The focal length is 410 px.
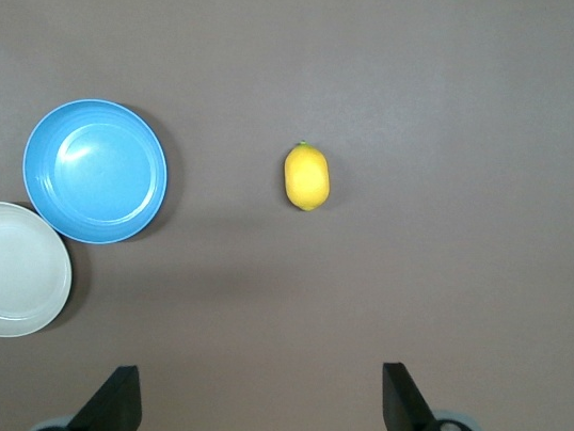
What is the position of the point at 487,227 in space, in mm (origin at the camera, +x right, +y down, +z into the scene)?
(289, 18, 592)

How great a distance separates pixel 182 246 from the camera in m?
0.601

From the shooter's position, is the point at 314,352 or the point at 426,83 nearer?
the point at 426,83

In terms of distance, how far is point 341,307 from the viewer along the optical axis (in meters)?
0.609

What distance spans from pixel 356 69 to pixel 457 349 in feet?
1.428

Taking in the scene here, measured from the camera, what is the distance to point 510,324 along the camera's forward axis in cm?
60.9

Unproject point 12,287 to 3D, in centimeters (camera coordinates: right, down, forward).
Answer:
(-40.5, 10.6, 60.4)

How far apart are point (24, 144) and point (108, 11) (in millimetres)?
222

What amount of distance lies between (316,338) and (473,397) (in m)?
0.259

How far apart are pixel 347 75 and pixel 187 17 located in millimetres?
232

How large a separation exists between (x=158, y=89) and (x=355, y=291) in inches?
15.86

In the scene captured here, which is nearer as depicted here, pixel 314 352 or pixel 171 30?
pixel 171 30

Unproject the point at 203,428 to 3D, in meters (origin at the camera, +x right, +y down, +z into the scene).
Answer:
(-0.130, 0.331, 0.635)

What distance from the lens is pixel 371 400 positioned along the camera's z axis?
2.054 feet

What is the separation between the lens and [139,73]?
22.55 inches

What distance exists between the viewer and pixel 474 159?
1.906 feet

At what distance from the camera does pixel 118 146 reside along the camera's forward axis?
577mm

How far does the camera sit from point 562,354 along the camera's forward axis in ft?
2.015

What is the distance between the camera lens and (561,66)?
0.564 meters

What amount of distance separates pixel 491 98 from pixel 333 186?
250mm

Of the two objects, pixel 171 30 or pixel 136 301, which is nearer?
pixel 171 30
